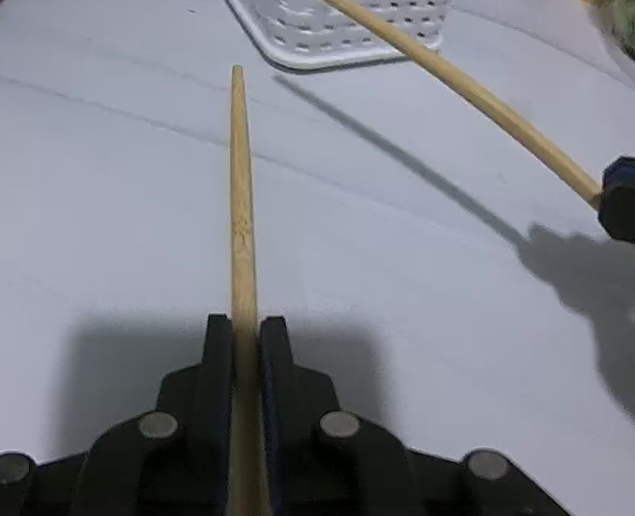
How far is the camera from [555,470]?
0.434 feet

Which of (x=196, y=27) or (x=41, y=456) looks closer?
(x=41, y=456)

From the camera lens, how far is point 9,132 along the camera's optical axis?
16.2 centimetres

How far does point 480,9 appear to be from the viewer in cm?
27.7

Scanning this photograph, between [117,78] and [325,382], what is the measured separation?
16.3 centimetres

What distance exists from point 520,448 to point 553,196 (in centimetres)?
11.1

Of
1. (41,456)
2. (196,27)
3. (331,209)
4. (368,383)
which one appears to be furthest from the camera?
(196,27)

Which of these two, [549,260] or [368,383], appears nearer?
[368,383]

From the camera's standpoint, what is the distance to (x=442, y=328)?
152mm

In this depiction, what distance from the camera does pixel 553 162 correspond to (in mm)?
130

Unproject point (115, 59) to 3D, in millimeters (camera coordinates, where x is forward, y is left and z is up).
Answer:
(194, 92, 91)

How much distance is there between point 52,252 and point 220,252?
0.185 ft

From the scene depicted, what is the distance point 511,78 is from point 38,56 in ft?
0.814

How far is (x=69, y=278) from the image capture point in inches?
5.40

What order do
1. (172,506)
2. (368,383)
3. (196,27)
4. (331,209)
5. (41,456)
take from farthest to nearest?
(196,27) → (331,209) → (368,383) → (41,456) → (172,506)

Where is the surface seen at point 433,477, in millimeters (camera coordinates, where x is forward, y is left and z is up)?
(79, -22, -39)

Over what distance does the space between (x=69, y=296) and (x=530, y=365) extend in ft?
0.497

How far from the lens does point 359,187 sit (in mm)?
177

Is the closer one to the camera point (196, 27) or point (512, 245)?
point (512, 245)

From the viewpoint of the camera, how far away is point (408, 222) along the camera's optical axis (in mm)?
172

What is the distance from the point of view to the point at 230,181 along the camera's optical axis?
0.550ft

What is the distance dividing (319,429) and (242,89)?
5.45 inches

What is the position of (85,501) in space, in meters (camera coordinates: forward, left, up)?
(0.060, 0.033, -0.038)
